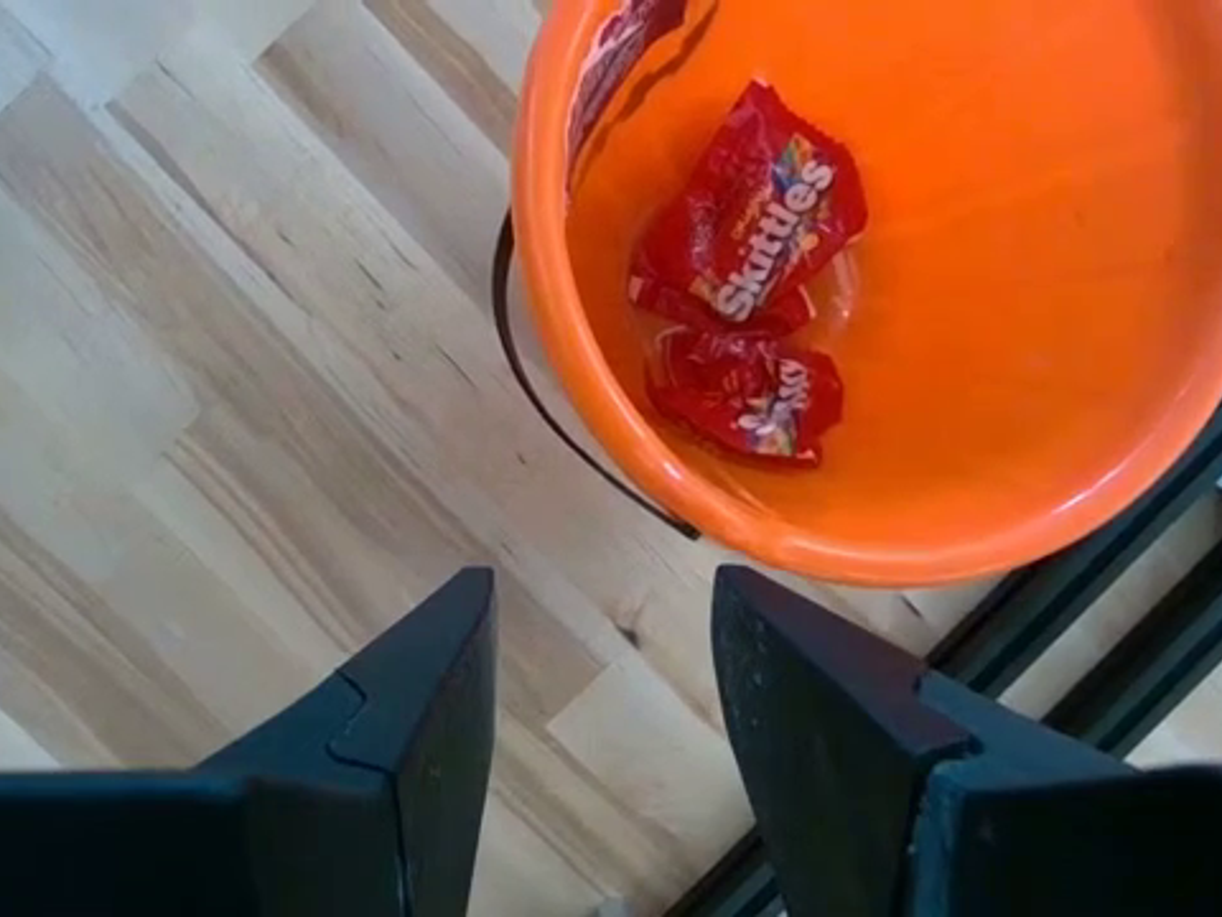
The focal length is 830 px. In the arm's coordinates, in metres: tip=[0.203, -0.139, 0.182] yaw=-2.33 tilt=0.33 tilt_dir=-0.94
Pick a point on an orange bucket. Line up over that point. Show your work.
Orange bucket: pixel (1134, 383)
Going straight down, the gripper lands at: (536, 488)
Offset right in the picture ≈ 0.135 m
Offset up in the picture ≈ 0.034 m
Picture right, in the arm's axes = (cos(yaw), sin(yaw)) = (cos(-2.33), sin(-2.33)) = (-0.688, -0.725)
Picture up, in the arm's axes = (-sin(yaw), cos(yaw)) = (0.725, -0.688)
Move = offset right × picture right + offset up × picture up = 0.135 × (-0.688, -0.725) + 0.034 × (0.725, -0.688) = (-0.068, -0.121) m
New position = tip + move = (0.203, -0.139) + (-0.068, -0.121) = (0.135, -0.260) m
Distance to move = √((-0.068)² + (-0.121)²) = 0.139 m
Lined up before the move (within 0.02 m)? 0.139 ≥ 0.02, so no
